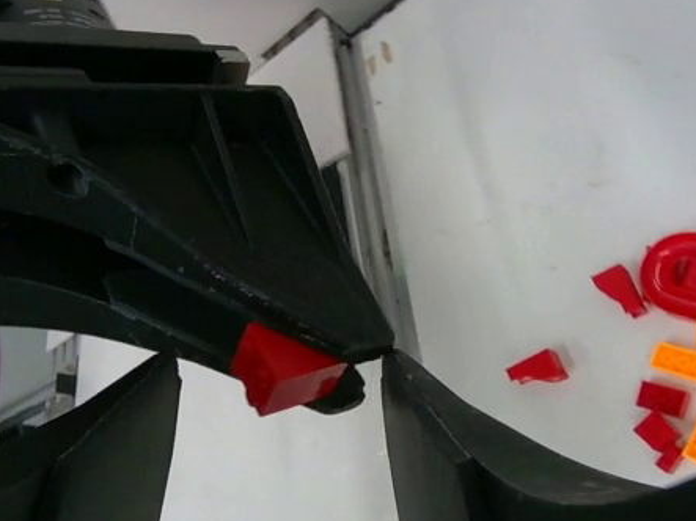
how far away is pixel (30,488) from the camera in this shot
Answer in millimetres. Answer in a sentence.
From where the picture was taken, pixel (30,488) is about 68 mm away.

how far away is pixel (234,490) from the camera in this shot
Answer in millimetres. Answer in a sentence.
From where the picture was taken, pixel (234,490) is about 567 mm away.

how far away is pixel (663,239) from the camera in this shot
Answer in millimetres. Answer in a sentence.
From where the picture was taken, pixel (663,239) is about 372 mm away.

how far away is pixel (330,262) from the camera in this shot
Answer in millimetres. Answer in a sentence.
From where the picture was taken, pixel (330,262) is about 154 mm away.

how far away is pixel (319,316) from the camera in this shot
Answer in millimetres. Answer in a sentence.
From where the picture was taken, pixel (319,316) is about 139 mm away.

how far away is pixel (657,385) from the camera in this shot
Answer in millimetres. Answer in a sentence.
From where the picture was taken, pixel (657,385) is about 365 mm away.

